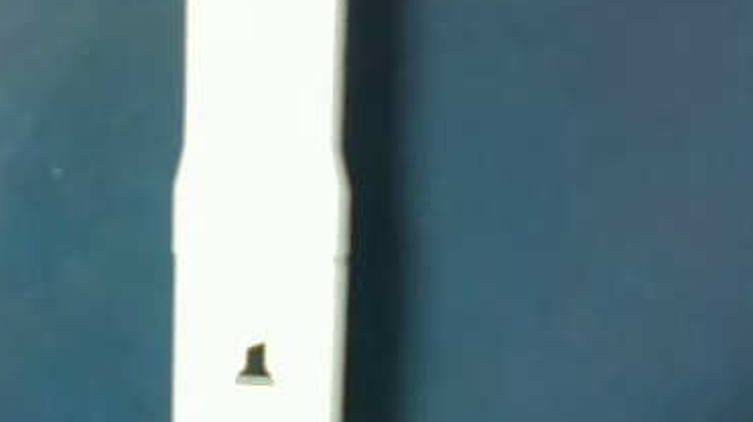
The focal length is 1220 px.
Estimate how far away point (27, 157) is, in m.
0.12
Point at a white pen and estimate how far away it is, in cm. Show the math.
Position in the image: (258, 240)
Endpoints: (174, 330), (343, 331)
Size in the image = sqrt((343 - 174)^2 + (331 - 330)^2) = 169 px
Actual size: about 1.5 cm
Distance = focal length * actual size / size in the image = 1220 * 1.5 / 169 = 10.8 cm
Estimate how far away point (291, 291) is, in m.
0.10
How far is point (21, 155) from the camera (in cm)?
12.2
